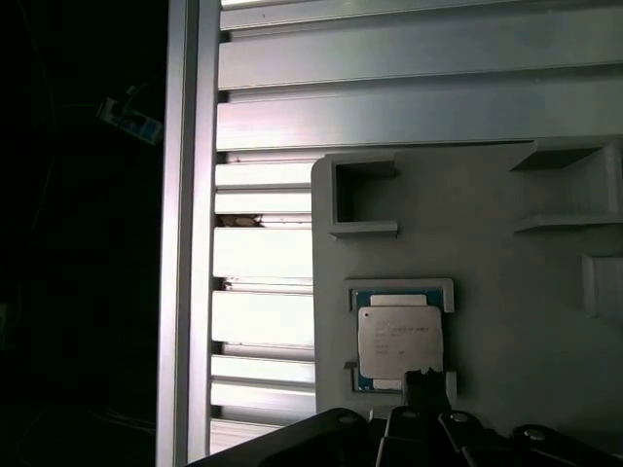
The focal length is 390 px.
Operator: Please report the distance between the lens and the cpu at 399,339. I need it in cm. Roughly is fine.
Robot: roughly 19 cm
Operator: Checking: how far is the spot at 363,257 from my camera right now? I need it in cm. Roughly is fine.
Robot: roughly 21 cm
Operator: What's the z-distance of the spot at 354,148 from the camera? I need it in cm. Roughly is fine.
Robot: roughly 22 cm
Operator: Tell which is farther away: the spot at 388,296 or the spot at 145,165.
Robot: the spot at 145,165
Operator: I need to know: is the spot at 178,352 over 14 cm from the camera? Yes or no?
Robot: yes
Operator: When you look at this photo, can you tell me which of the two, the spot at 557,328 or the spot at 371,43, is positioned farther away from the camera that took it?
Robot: the spot at 371,43
